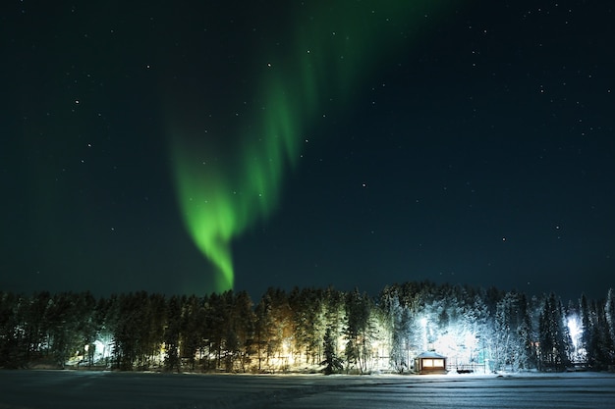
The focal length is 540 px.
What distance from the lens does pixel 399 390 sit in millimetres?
50719

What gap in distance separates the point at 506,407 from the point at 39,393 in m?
34.3

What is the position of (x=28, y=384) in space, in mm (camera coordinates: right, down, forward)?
(-28019, 18185, 54375)

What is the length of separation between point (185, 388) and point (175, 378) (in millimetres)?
30272

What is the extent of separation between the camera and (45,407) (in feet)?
101

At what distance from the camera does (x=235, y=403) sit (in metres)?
35.2

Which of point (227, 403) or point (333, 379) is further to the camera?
point (333, 379)

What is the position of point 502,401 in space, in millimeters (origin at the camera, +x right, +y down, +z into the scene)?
(13958, 14134, 38688)

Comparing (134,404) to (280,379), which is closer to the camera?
(134,404)

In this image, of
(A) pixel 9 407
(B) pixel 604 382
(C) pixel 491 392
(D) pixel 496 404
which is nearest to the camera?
(A) pixel 9 407

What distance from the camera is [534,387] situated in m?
57.2

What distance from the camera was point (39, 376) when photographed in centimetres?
7919

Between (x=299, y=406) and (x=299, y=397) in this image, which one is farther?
(x=299, y=397)

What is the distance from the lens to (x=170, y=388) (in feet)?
165

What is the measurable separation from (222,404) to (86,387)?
22.7 metres

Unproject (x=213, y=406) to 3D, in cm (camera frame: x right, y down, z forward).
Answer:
(-578, 1246, 3328)

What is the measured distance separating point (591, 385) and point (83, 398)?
175 feet

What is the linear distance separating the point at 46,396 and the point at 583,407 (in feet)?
120

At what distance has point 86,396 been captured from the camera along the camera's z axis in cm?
3931

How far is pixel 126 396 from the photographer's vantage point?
39562 mm

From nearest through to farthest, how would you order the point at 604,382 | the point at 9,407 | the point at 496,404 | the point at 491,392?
the point at 9,407 < the point at 496,404 < the point at 491,392 < the point at 604,382

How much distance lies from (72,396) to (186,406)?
1207 centimetres

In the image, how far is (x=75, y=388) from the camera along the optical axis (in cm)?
4897
